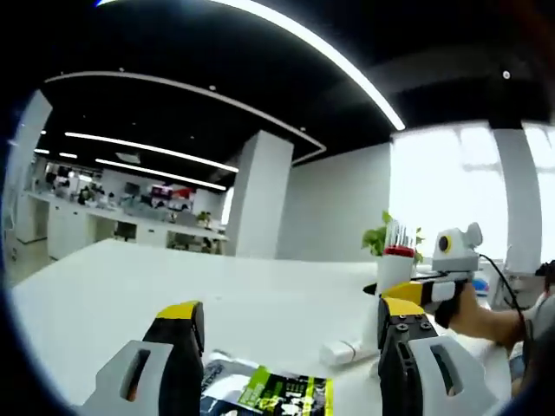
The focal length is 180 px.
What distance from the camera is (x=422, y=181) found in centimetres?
201.5

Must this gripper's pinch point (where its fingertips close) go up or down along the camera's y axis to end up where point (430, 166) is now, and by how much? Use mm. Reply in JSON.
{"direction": "up", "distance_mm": 774}

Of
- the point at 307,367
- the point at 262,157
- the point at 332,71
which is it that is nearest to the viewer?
the point at 307,367

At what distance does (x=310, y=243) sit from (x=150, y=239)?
276.3 centimetres

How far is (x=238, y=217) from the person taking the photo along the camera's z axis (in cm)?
286.5

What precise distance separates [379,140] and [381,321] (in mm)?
3278

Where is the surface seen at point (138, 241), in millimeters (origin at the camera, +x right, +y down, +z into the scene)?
(-1741, 264, 1630)

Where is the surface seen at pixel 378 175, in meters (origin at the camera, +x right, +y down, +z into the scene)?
(1.443, -0.683, 2.602)

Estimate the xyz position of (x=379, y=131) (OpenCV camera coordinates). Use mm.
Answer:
(1595, -1511, 2638)

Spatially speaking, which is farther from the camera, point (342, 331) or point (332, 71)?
point (332, 71)

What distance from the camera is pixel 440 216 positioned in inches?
68.96

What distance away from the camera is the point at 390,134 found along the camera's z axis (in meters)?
2.494

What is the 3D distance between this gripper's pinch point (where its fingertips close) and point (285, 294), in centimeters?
43.1

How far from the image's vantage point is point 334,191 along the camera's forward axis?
3.315 metres

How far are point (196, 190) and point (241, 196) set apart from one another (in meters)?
2.653

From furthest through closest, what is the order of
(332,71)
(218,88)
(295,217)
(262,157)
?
(295,217), (262,157), (218,88), (332,71)

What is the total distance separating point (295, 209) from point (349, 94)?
269.5cm

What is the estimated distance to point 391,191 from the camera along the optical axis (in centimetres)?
237.9

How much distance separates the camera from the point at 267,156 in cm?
304.9

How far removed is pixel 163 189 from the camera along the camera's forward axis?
4.137 meters

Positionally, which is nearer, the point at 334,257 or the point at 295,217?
the point at 334,257

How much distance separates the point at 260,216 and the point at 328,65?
2.480m

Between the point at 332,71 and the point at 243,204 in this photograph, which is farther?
the point at 243,204

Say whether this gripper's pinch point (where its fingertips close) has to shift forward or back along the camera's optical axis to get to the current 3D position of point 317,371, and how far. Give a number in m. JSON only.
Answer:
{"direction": "forward", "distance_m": 0.057}

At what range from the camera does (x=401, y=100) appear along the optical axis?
181.5 centimetres

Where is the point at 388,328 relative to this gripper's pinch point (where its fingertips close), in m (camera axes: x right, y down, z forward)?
(0.054, 0.005, -0.053)

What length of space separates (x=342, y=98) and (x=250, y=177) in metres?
1.903
